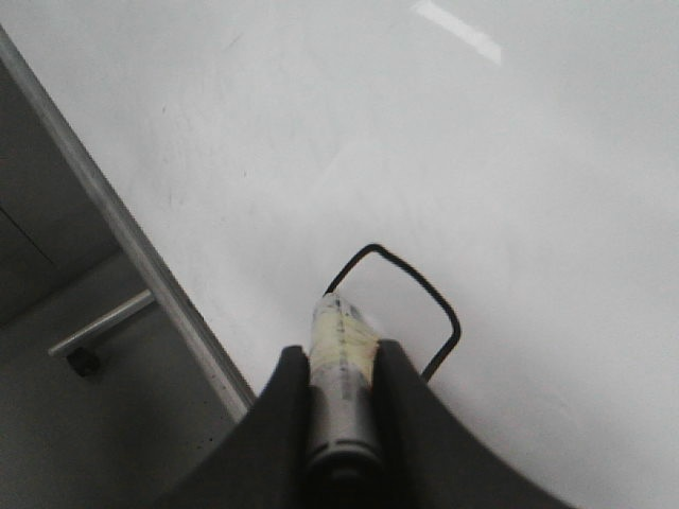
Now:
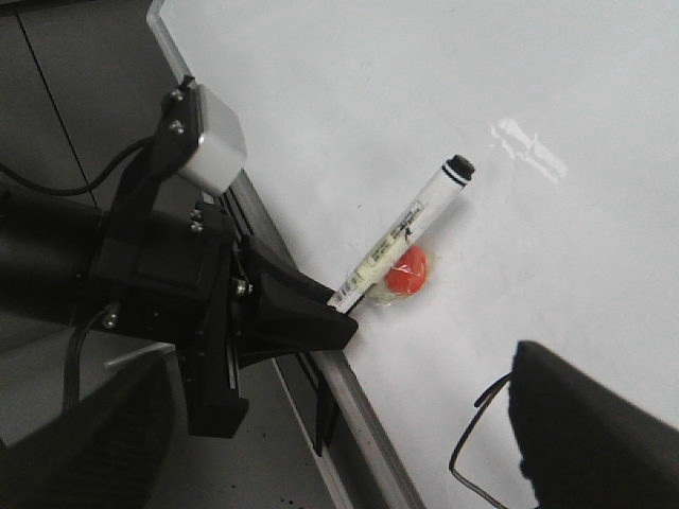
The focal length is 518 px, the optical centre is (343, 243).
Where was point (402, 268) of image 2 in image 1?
moved
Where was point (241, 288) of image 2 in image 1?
moved
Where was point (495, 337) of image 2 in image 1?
[330, 226]
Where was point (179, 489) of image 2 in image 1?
[158, 451]
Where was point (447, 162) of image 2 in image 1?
moved
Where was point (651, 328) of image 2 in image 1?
[482, 168]
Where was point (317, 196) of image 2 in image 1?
[129, 108]
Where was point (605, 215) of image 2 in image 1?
[413, 37]
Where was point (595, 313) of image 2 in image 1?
[422, 167]
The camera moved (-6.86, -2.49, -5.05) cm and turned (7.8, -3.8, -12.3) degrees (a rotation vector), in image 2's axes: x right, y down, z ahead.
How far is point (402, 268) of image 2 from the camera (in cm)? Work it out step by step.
In image 1: it moved, so can't triangulate
Depth ~ 28.5 cm
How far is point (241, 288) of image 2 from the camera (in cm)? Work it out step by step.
In image 1: it moved, so can't triangulate
Depth ~ 24.9 cm
